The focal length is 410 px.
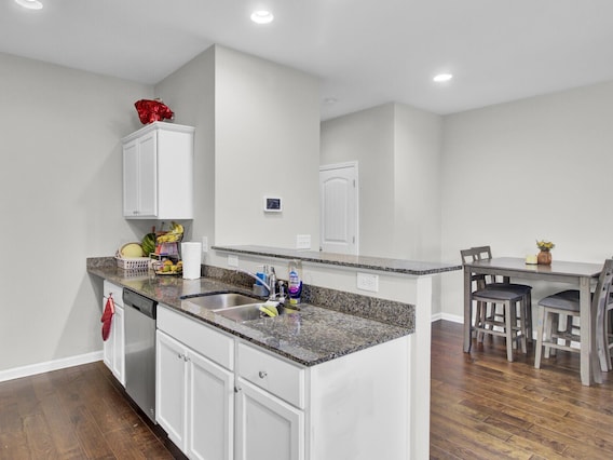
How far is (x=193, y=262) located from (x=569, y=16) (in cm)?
316

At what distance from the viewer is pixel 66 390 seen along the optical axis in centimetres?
306

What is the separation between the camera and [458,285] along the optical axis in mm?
5202

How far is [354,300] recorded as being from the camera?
2105 mm

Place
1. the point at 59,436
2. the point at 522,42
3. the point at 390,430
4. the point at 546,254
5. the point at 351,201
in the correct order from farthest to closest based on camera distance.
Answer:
the point at 351,201 → the point at 546,254 → the point at 522,42 → the point at 59,436 → the point at 390,430

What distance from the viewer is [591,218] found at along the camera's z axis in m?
4.19

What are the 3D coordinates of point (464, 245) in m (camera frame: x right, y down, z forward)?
(1.98, 0.20, 5.18)

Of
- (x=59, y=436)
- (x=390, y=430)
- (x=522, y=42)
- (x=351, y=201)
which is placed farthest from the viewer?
(x=351, y=201)

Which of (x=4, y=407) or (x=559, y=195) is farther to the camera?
(x=559, y=195)

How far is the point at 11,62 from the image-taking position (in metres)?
3.23

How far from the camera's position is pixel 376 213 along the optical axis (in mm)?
4928

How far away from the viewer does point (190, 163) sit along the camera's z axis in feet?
11.2

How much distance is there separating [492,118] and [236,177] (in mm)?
3321

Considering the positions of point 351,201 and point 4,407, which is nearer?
point 4,407

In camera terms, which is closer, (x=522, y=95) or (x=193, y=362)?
(x=193, y=362)

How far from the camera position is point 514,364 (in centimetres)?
374

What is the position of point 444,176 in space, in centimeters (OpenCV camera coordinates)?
(179, -70, 537)

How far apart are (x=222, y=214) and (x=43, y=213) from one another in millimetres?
1588

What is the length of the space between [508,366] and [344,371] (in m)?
2.76

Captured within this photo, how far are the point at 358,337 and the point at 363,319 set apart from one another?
0.31 m

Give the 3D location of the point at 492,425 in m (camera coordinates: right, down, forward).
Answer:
(1.19, 1.25, 2.64)

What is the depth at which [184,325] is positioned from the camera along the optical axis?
7.00 feet

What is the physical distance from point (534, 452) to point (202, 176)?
289cm
